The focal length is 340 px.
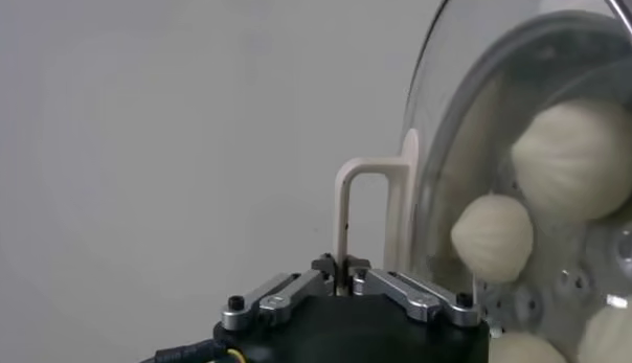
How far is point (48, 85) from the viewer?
513mm

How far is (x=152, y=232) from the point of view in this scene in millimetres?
540

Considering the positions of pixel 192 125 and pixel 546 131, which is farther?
pixel 192 125

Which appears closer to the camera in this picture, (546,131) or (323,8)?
(546,131)

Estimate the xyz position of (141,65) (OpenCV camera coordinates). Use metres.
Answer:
(-0.258, -0.171, 0.509)

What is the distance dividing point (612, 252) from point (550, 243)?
5.2cm

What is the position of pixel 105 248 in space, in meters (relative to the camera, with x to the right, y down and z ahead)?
(-0.333, 0.106, 0.543)

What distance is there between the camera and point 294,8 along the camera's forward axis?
1.626 ft

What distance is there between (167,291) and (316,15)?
1.586 ft

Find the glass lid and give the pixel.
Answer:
(444, 133)

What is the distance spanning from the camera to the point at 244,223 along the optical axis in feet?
1.763

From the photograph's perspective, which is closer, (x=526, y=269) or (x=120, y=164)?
(x=526, y=269)

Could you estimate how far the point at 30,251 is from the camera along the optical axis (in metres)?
0.542

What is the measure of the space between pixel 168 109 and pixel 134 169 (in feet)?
0.354

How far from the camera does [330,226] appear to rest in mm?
538

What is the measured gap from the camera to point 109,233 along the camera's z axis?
0.540m

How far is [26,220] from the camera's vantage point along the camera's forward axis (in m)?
0.535

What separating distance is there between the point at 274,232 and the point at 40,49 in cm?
43.8
